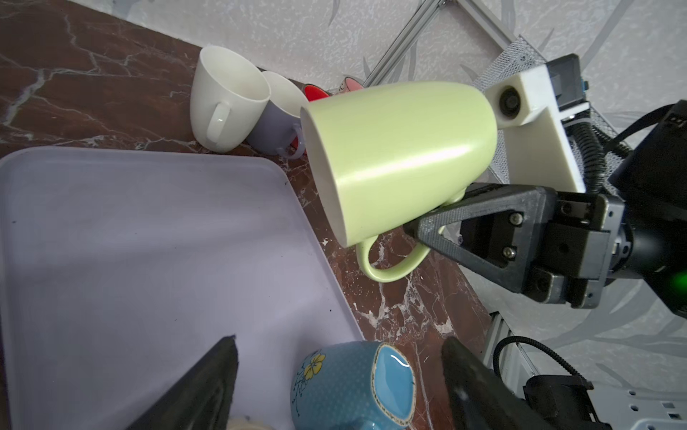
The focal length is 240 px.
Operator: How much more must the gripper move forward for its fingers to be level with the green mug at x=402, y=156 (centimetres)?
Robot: 5
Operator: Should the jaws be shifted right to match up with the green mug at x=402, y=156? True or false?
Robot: True
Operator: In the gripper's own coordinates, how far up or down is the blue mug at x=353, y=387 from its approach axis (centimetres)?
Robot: 11 down
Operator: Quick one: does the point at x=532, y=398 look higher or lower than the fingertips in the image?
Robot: Lower
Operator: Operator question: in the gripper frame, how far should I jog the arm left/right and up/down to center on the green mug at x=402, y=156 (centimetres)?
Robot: 3 to the right; 6 up
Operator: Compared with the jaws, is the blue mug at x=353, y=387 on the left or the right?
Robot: right
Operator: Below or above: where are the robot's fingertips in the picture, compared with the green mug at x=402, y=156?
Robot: Below
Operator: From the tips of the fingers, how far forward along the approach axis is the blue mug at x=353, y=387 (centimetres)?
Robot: 5
